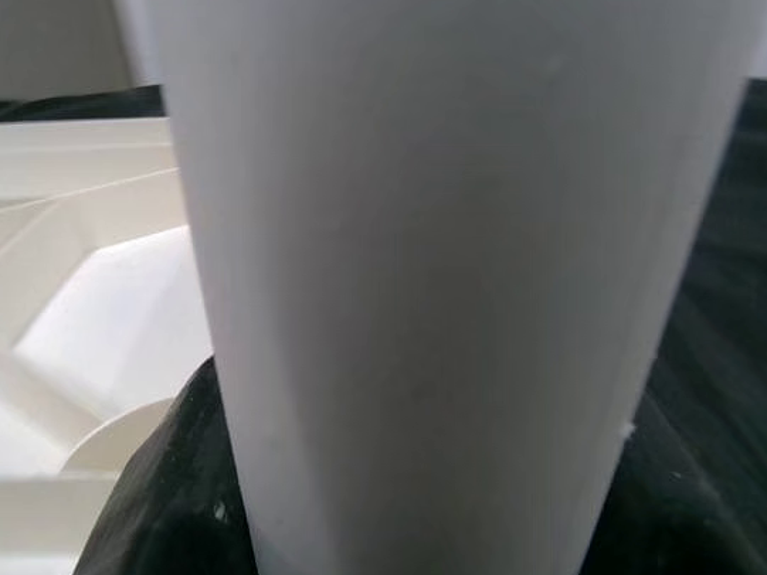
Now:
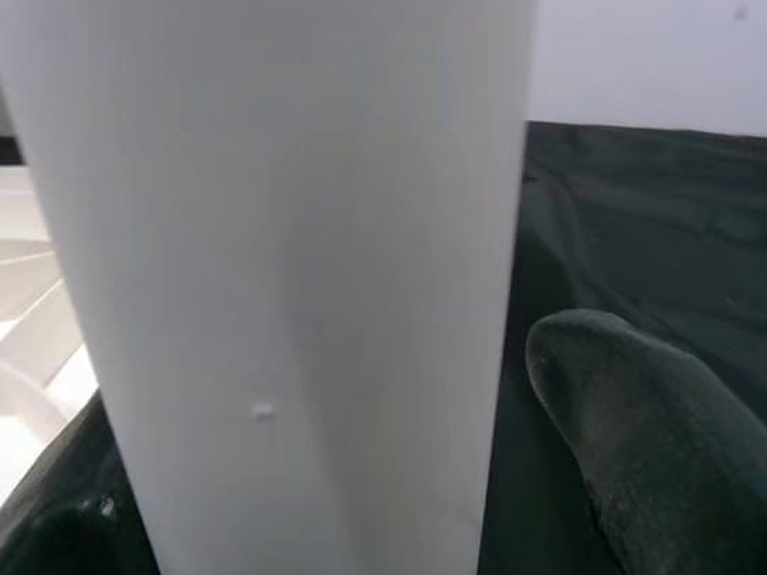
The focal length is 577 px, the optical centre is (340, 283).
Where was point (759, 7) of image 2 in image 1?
out of view
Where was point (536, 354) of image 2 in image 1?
on the gripper
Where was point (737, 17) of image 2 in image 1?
out of view
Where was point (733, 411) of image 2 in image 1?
on the gripper
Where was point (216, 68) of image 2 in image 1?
out of view
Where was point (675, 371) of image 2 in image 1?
on the gripper
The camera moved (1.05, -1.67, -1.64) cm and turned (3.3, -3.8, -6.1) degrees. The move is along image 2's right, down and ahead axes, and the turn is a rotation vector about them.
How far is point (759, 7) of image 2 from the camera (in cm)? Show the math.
Match in image 1: out of view, so can't triangulate
Depth ≈ 41.7 cm
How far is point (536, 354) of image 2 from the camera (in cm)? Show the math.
Match in image 1: it moves with the camera, so can't triangulate
Depth ≈ 9.4 cm
